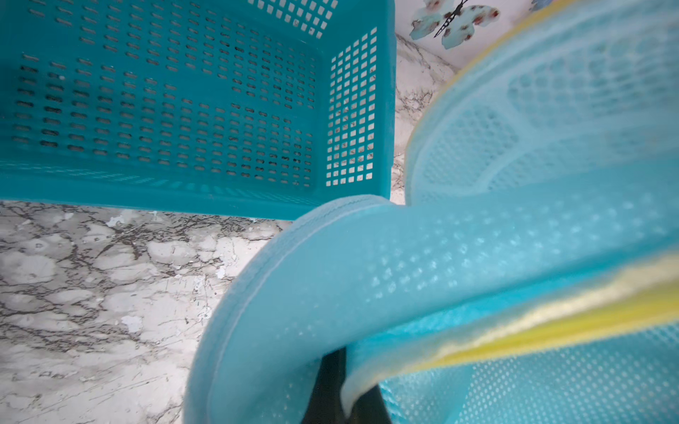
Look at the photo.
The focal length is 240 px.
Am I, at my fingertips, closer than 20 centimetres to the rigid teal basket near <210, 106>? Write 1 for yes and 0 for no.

0

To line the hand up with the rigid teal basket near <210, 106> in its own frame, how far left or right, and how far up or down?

left by 14.4 centimetres; up by 7.1 centimetres

